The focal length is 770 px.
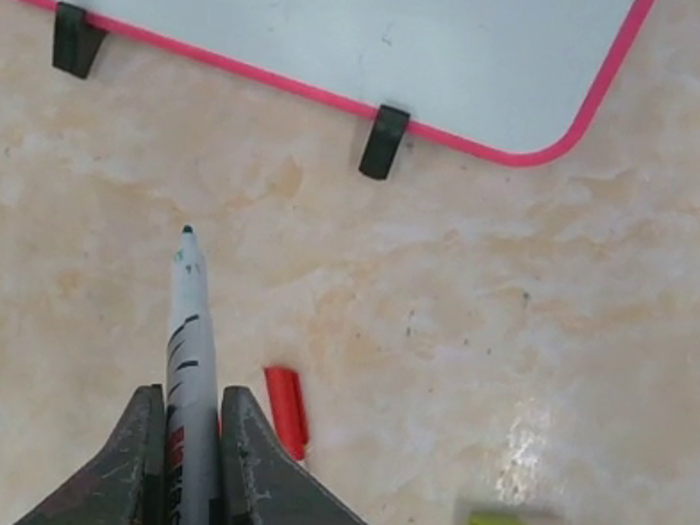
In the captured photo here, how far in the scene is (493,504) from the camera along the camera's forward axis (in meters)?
0.34

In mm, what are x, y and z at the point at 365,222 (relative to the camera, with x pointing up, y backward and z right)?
(18, -356, 5)

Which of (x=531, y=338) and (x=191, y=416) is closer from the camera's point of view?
(x=191, y=416)

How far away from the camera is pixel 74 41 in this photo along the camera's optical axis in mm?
339

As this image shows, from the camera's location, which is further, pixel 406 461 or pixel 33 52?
pixel 33 52

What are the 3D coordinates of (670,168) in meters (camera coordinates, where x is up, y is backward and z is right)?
(0.040, -0.361, 0.136)

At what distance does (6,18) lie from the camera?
1.211ft

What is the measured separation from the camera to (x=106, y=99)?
1.193 ft

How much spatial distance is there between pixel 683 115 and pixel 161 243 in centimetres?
23.7

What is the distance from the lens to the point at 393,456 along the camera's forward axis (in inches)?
13.45

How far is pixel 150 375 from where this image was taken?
0.34 meters

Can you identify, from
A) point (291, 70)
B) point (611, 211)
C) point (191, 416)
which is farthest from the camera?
point (611, 211)

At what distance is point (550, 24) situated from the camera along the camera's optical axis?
0.30 meters

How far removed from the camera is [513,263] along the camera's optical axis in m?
0.35

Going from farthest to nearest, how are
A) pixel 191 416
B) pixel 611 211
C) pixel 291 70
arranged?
1. pixel 611 211
2. pixel 291 70
3. pixel 191 416

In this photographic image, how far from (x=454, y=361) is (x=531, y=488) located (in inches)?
2.43

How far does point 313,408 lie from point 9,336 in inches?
5.81

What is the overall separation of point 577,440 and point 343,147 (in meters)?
0.16

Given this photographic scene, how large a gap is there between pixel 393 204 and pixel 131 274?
125mm

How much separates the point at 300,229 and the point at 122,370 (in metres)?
0.10

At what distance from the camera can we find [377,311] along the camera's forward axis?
351 millimetres

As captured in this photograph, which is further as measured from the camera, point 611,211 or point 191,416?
point 611,211

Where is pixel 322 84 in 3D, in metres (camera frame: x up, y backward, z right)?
(0.075, -0.334, -0.013)
